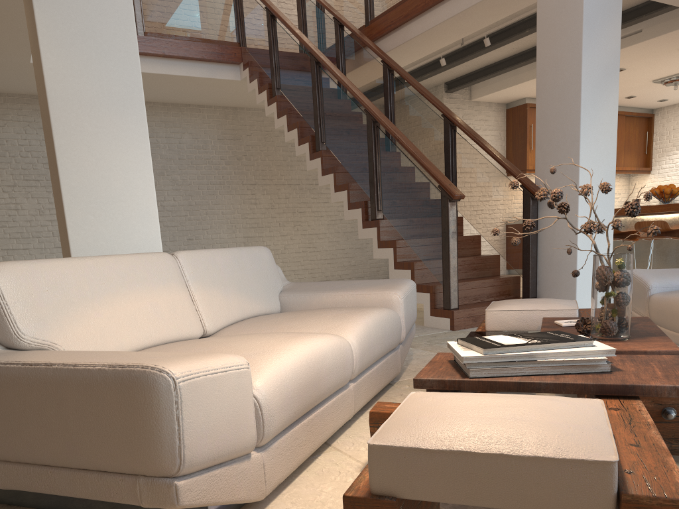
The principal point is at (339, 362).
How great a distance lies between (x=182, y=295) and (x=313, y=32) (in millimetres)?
6551

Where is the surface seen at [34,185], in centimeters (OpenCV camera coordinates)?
(-410, -238, 775)

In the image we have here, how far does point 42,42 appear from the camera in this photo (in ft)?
8.72

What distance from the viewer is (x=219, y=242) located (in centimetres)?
912

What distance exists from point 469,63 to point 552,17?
3.71m

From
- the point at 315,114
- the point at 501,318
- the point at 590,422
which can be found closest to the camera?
the point at 590,422

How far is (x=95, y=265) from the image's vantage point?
2030mm

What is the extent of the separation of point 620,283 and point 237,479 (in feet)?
4.29

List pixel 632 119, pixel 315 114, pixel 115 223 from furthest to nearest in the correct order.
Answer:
pixel 632 119 > pixel 315 114 > pixel 115 223

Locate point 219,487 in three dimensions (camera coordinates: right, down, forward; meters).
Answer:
(-0.29, 0.31, 1.42)

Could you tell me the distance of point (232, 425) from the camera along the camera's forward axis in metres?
1.44

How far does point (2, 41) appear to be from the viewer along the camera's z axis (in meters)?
5.68

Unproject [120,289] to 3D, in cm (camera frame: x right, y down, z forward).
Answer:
(-80, -27, 210)

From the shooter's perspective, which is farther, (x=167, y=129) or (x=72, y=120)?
(x=167, y=129)

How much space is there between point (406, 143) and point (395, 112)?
5.88 feet

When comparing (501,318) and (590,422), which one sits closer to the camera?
(590,422)

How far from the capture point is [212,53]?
7177mm

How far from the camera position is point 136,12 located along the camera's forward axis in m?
6.74

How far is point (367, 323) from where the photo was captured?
2.47 metres

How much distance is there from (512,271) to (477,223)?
490 centimetres

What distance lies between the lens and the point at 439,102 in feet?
18.8

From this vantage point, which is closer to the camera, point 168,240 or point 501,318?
point 501,318

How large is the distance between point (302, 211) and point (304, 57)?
12.2 feet
